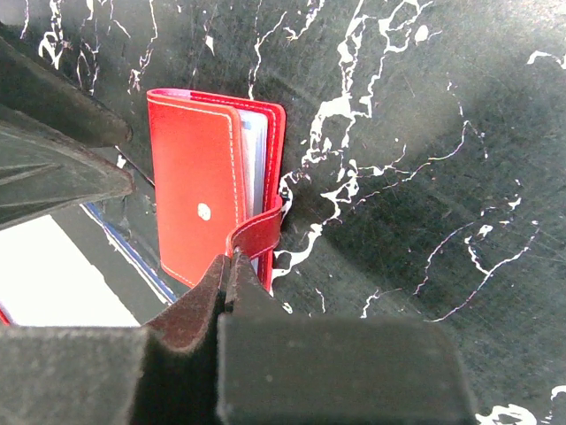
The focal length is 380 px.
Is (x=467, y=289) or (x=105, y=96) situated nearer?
(x=467, y=289)

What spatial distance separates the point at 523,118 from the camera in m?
0.129

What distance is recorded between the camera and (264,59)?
0.172 meters

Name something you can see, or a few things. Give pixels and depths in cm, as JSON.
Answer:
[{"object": "red leather-like folding card holder", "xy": [198, 199], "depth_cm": 17.9}]

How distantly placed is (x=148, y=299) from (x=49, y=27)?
20.4cm

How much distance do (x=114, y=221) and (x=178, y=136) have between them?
0.467 ft

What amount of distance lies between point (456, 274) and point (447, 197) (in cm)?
3.2

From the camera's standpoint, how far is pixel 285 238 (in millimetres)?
195

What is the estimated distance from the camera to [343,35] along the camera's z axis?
0.151m

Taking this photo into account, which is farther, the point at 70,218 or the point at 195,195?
the point at 70,218

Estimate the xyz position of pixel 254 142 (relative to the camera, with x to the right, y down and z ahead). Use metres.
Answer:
(-0.012, -0.030, 0.161)

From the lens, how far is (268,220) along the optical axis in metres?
0.168

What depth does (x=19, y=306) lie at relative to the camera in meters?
0.463

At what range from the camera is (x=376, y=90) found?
0.494 feet

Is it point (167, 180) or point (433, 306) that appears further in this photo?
point (167, 180)

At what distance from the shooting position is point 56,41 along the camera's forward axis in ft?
0.825

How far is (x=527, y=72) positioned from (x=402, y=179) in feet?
0.170

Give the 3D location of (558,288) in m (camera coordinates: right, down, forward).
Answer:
(0.094, 0.026, 0.138)
